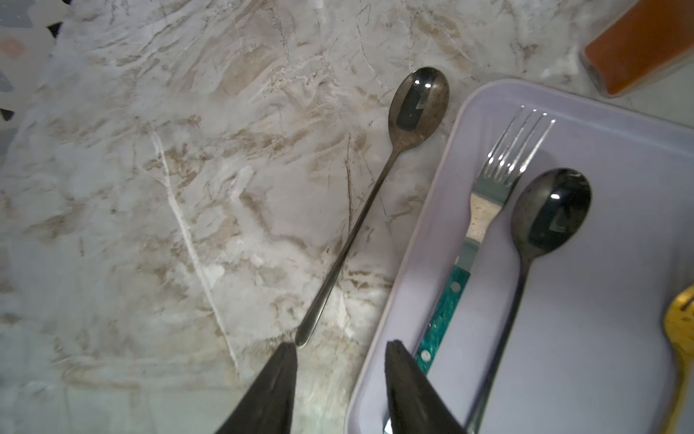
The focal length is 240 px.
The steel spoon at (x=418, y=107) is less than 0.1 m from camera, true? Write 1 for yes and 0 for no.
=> 0
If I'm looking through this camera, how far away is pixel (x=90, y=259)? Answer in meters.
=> About 0.214 m.
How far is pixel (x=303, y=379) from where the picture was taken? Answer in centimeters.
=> Estimated at 17.7 cm.
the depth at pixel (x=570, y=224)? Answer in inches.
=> About 5.7 in.
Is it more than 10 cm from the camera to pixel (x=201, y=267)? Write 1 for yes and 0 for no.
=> 1
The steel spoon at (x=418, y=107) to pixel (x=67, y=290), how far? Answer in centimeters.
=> Just about 32.8 cm.
